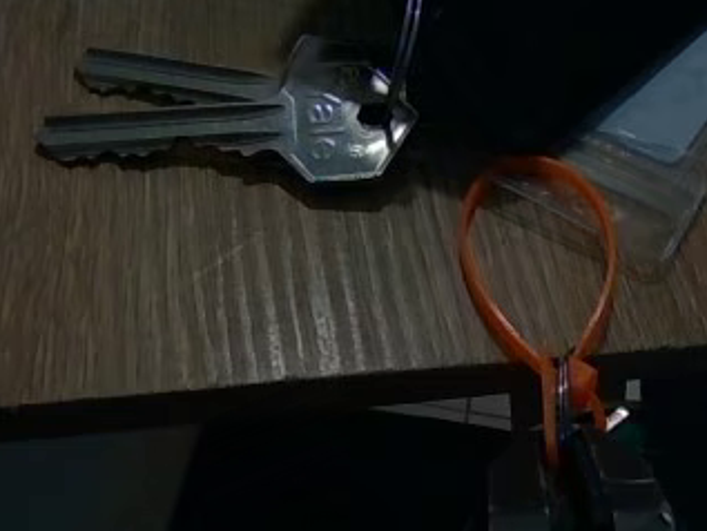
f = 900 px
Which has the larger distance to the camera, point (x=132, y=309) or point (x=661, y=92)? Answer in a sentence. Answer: Point (x=661, y=92) lies farther out.
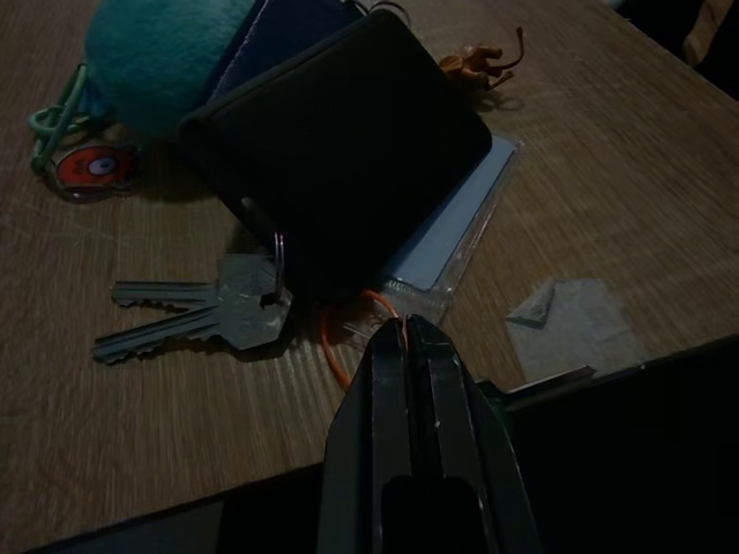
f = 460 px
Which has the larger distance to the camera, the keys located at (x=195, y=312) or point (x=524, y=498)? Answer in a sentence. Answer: The keys located at (x=195, y=312) lies farther out.
